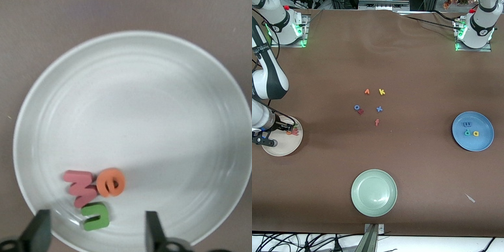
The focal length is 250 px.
The scene depth at the beige plate seen at (166, 117) is 0.22 meters.
Looking through the camera, the spot at (185, 43) is about 0.19 meters away.
Measured point to point, the beige plate seen at (166, 117) and the spot at (81, 49) are 0.09 meters apart.
The spot at (81, 49) and the spot at (200, 170) differ in depth, and the closer of them is the spot at (81, 49).
The range from the camera to the spot at (155, 177) is 0.23 meters.
In camera coordinates, the spot at (122, 109) has a depth of 0.22 meters.
The spot at (122, 109) and the spot at (155, 177) are 0.07 meters apart.
The Euclidean distance from the spot at (217, 119) to the spot at (207, 19) measures 0.08 meters.
